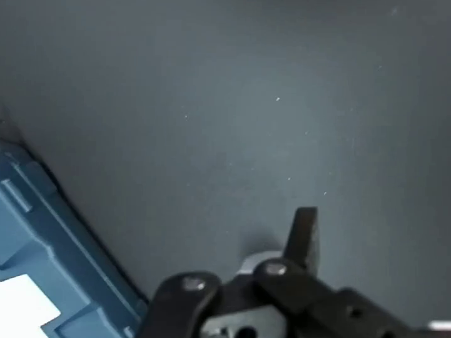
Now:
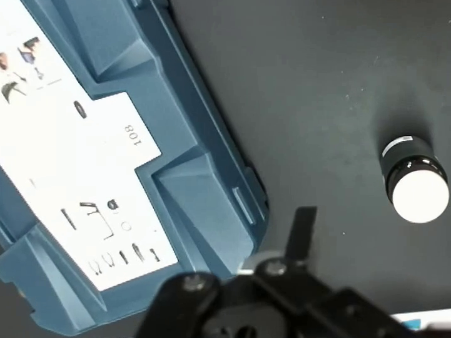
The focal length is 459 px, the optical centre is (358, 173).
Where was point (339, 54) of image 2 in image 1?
[205, 208]
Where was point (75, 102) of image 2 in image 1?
out of view
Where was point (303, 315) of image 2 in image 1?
on the gripper
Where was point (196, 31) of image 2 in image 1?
[84, 203]
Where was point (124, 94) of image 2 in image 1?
[24, 276]
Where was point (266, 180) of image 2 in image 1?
hidden
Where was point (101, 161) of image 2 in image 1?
[10, 325]
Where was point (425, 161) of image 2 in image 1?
hidden
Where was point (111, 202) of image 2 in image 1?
out of view
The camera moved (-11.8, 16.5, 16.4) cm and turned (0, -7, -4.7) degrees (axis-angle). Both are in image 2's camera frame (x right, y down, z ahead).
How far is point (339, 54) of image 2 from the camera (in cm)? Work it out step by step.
Same point in image 1: (205, 208)
Lens distortion: small
With the camera's turn undone = (205, 208) rotated by (0, 7, 4.7) degrees = (263, 197)
Parallax in y = 197 - 54 = 143 px
Pixels from centre = 197 - 173 = 24 px
Depth = (focal length * move down - pixels from centre * move ahead) / parallax = (459 * 16.5 - 24 * 16.4) / 143 = (7573.5 - 393.6) / 143 = 7179.9 / 143 = 50.2 cm
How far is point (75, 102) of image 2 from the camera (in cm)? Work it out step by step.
Same point in image 1: out of view, so can't triangulate
Depth ~ 42.9 cm
